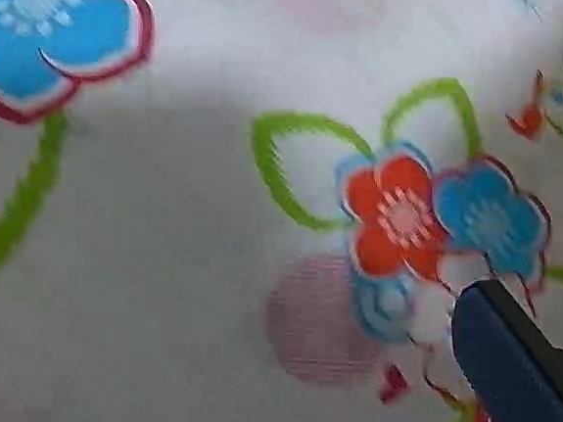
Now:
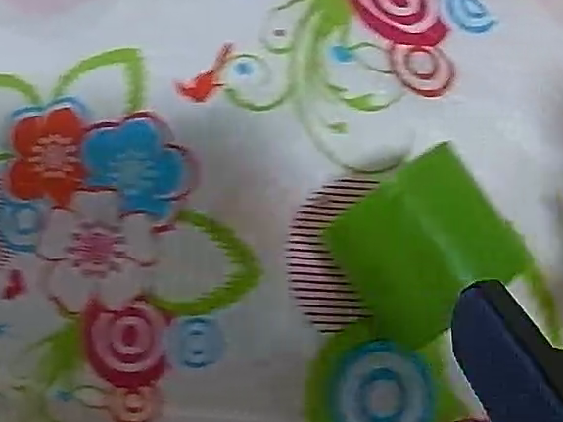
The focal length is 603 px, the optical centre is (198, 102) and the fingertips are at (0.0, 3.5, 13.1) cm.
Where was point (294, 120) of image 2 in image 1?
out of view
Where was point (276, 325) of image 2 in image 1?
out of view
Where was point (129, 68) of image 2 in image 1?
[456, 102]
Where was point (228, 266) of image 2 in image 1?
out of view
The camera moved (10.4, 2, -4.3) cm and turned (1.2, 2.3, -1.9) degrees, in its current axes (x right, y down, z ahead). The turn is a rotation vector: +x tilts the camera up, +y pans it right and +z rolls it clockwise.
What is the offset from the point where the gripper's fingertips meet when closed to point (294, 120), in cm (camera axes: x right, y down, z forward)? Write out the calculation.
In image 1: out of view, so can't triangulate
Depth ≈ 22.5 cm
Right of the camera = (x − centre x) × depth / focal length = (294 − 198) × 22.5 / 603 = 3.6 cm
Down from the camera = (y − centre y) × depth / focal length = (120 − 102) × 22.5 / 603 = 0.7 cm
Offset = (right, down, depth) − fingertips = (3.6, 0.7, 22.5) − (0.0, 3.5, 13.1) = (3.6, -2.8, 9.4) cm
Between the fingers? no
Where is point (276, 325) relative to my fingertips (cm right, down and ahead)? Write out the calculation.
In image 1: out of view, so can't triangulate
Depth ≈ 18.4 cm
Right of the camera ≈ 2.5 cm
Down from the camera ≈ 7.2 cm
Offset = (right, down, depth) − fingertips = (2.5, 7.2, 18.4) − (0.0, 3.5, 13.1) = (2.5, 3.7, 5.3) cm
Between the fingers? no
